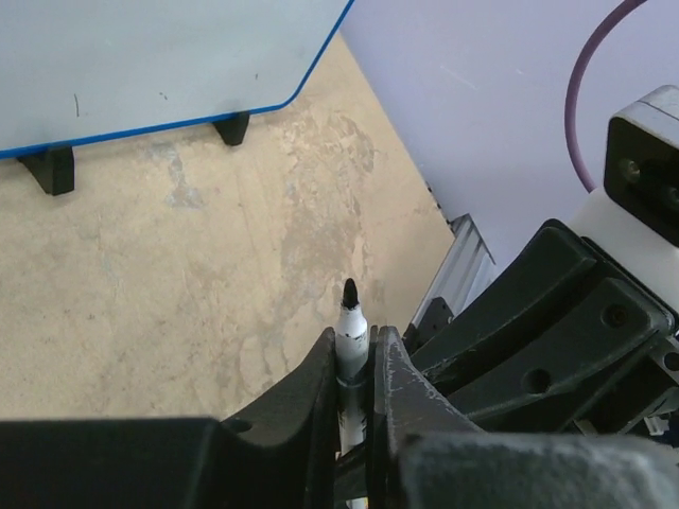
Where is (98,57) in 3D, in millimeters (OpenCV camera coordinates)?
(-126, -104, 254)

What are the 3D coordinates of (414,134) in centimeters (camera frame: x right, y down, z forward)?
(11.3, -18.1, 67.8)

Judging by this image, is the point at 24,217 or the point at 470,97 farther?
the point at 470,97

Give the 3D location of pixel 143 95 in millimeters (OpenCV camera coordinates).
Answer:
(-122, -100, 301)

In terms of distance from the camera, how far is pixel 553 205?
2.077 feet

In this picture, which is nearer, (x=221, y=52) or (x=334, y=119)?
(x=221, y=52)

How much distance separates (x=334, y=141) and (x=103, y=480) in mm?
511

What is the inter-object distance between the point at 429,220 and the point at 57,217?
17.72 inches

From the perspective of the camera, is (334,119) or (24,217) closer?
(24,217)

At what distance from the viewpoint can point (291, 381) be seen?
10.1 cm

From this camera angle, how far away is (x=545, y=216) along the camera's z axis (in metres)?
0.648

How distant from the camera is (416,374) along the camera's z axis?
0.345 ft

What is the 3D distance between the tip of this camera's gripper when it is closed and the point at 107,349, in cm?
20.9

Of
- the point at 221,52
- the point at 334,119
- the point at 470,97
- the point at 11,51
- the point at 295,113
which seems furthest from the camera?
the point at 470,97

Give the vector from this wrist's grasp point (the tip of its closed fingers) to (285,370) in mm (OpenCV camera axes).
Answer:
(-51, 70, 233)

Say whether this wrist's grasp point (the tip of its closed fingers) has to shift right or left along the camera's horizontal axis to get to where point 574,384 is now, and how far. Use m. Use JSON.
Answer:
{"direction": "right", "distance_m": 0.068}

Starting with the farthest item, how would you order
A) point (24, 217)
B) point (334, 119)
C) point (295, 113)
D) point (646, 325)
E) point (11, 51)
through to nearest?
point (334, 119), point (295, 113), point (24, 217), point (11, 51), point (646, 325)

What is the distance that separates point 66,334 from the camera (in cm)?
27.8

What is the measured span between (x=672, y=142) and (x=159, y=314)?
0.303 metres

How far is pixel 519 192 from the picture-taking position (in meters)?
0.647

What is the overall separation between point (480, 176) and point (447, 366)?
0.558 metres

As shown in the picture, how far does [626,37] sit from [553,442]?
2.023ft

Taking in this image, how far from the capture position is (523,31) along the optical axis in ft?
1.772

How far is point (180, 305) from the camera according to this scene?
0.333 meters

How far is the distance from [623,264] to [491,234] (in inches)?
22.39

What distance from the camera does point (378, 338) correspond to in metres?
0.137

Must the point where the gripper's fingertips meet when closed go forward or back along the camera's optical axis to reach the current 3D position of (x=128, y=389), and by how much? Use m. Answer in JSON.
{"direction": "forward", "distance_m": 0.145}
